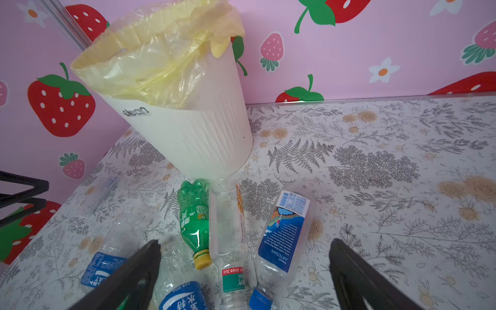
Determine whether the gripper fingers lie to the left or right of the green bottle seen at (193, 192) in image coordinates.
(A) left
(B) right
(B)
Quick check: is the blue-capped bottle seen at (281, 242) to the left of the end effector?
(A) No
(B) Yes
(A)
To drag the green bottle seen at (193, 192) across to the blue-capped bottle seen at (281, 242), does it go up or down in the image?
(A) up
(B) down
(B)
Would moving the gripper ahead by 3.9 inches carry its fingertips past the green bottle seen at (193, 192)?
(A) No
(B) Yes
(A)
